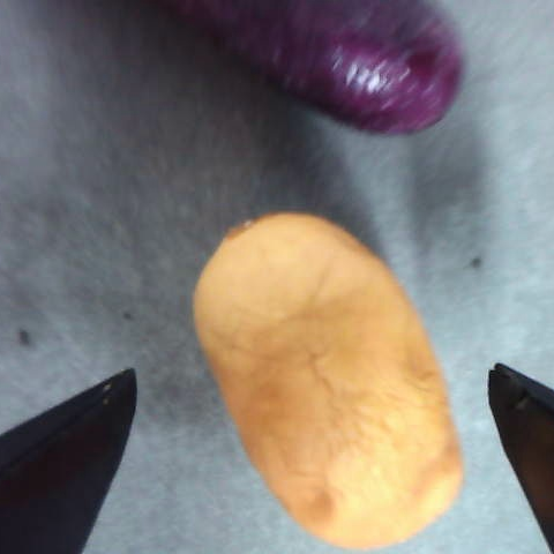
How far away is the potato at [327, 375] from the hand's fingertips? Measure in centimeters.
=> 1.4 cm
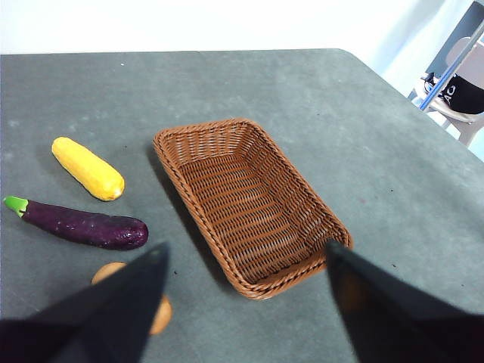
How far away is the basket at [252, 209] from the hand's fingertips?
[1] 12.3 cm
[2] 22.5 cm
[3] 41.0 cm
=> [3] 41.0 cm
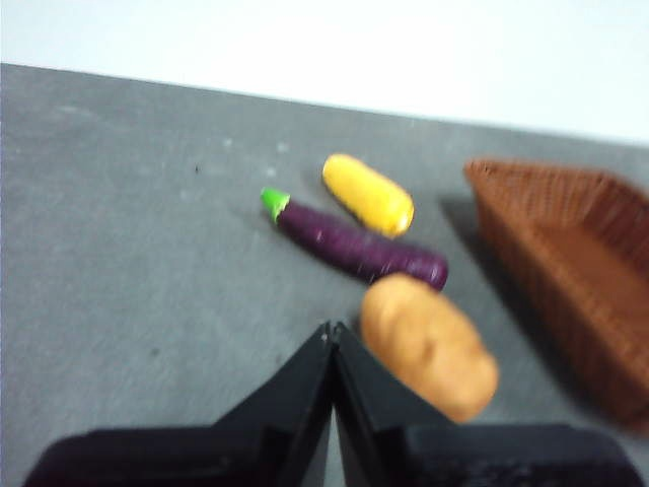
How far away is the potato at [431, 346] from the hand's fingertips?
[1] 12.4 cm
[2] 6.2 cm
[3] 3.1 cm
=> [1] 12.4 cm
